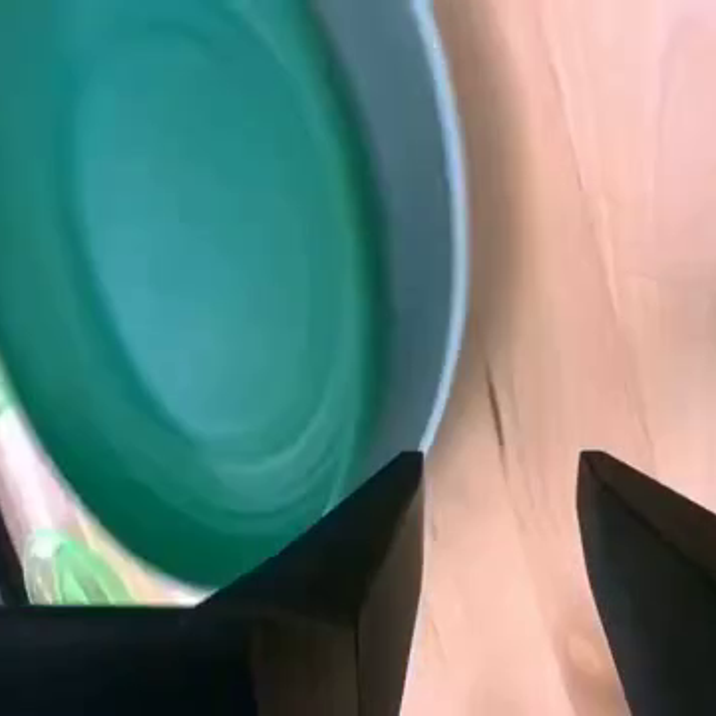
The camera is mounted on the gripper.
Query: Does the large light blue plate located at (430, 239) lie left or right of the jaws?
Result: Left for the large light blue plate located at (430, 239).
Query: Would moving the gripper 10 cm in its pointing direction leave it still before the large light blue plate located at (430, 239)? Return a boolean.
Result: false
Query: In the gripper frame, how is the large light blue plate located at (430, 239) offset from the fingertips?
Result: In the end effector's own frame, reaching the large light blue plate located at (430, 239) takes a move of 1.3 cm left, 2.8 cm up and 7.3 cm forward.
